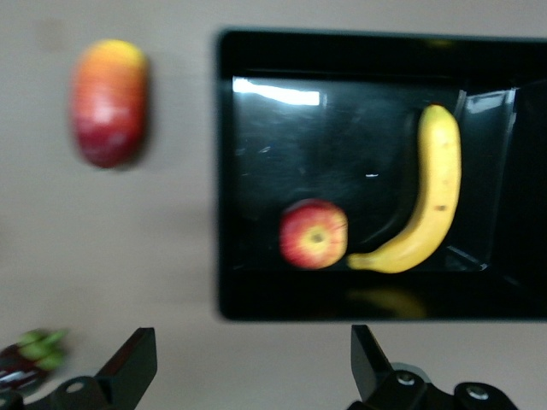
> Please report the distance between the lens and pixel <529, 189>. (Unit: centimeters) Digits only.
34.6
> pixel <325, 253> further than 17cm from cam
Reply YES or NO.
YES
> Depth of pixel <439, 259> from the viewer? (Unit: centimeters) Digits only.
39.6
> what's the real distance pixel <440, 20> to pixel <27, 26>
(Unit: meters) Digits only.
0.423
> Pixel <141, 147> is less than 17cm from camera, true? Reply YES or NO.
NO
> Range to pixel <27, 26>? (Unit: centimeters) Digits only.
33.1
